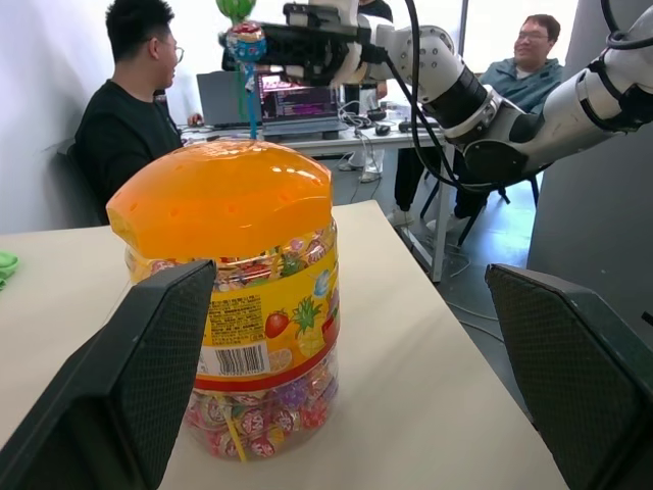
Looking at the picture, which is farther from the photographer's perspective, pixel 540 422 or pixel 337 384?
pixel 337 384

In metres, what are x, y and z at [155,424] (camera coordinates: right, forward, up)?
(-0.028, 0.066, -0.030)

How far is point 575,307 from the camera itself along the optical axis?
0.07m

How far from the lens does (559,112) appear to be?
0.37 meters

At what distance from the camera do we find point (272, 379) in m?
0.25

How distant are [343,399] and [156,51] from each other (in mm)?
1086

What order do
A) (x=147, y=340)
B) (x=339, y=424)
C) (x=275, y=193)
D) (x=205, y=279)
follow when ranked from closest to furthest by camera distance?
(x=147, y=340) → (x=205, y=279) → (x=275, y=193) → (x=339, y=424)

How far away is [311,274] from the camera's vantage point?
9.15 inches

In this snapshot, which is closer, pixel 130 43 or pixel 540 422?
pixel 540 422

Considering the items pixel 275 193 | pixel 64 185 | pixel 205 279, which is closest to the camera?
pixel 205 279

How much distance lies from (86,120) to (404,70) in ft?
3.00

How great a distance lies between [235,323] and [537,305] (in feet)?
0.57

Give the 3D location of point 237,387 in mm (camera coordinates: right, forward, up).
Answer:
(-55, 248, -87)

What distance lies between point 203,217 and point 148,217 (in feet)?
0.10

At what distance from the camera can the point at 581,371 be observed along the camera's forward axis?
6.7 cm

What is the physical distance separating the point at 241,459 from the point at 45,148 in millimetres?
927

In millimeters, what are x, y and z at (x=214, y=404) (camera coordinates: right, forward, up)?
(-72, 260, -103)

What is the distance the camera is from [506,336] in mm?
94

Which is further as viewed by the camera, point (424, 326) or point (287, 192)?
point (424, 326)

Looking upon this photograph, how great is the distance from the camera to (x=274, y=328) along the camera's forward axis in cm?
23.2

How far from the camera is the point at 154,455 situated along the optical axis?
66 mm

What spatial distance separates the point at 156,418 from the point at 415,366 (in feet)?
1.10

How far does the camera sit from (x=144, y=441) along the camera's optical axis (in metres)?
0.06
